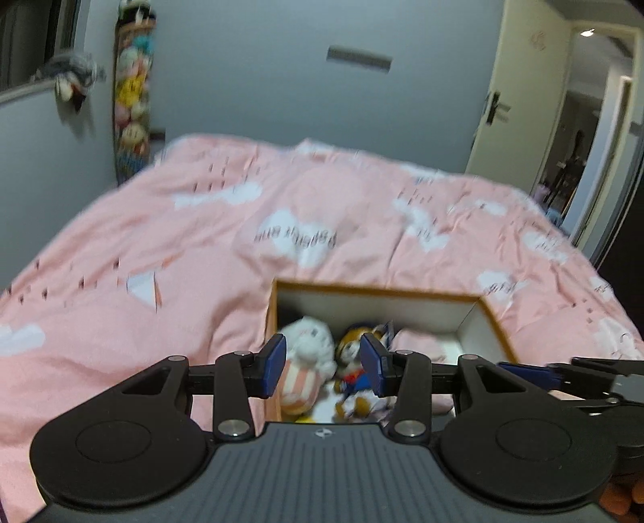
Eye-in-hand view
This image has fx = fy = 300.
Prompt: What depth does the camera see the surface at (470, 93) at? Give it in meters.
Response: 1.521 m.

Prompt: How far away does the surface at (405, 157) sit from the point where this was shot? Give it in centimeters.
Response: It's roughly 180.8 cm from the lens.

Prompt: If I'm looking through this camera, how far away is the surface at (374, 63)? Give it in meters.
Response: It's about 1.461 m away.

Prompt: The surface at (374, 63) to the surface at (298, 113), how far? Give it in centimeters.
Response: Roughly 56.0 cm.

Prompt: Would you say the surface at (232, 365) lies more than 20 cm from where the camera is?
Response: Nope.

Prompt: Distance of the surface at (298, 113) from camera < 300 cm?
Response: Yep.

